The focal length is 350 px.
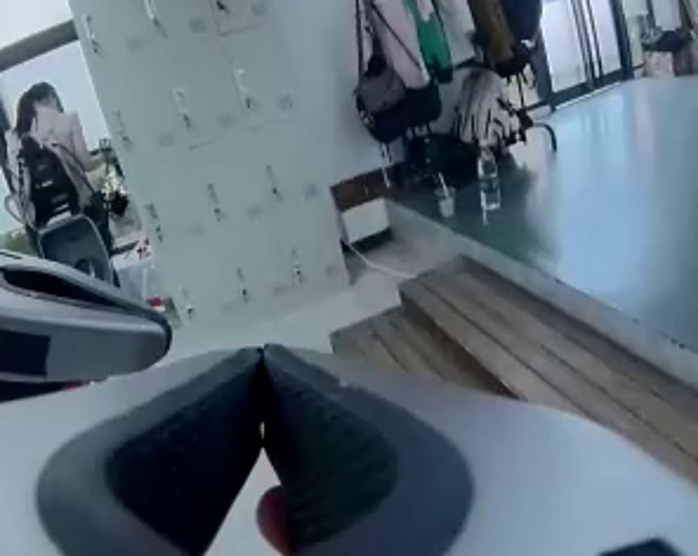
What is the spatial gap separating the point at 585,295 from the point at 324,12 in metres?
1.894

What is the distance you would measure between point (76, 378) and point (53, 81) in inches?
96.58

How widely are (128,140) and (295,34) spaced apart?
1.145 meters

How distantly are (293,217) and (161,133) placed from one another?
0.749 metres

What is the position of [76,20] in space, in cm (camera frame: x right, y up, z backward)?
(-112.6, 104.6, -93.5)

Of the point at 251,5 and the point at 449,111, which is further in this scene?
the point at 449,111

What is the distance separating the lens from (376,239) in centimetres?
232.7

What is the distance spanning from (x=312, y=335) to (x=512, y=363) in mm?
910

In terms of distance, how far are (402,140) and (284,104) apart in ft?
3.154

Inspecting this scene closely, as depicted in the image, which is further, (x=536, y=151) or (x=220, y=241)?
(x=536, y=151)

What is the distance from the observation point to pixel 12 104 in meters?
1.405

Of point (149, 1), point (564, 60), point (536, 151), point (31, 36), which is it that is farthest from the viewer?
point (564, 60)

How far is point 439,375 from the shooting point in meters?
1.253

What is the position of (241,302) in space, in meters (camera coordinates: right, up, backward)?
(-0.540, -0.141, -1.800)

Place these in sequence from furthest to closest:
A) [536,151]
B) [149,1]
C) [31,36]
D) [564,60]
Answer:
[564,60] > [536,151] > [31,36] > [149,1]

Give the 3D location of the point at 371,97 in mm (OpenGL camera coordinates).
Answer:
(150, 930, -1724)

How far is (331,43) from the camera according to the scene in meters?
1.781

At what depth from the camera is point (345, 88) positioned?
1930 mm

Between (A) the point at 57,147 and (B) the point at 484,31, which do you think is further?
(B) the point at 484,31

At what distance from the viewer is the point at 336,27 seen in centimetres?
174.9

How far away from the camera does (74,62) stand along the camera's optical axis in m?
1.461

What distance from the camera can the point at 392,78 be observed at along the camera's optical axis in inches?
65.69

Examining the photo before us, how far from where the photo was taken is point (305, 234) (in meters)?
1.768
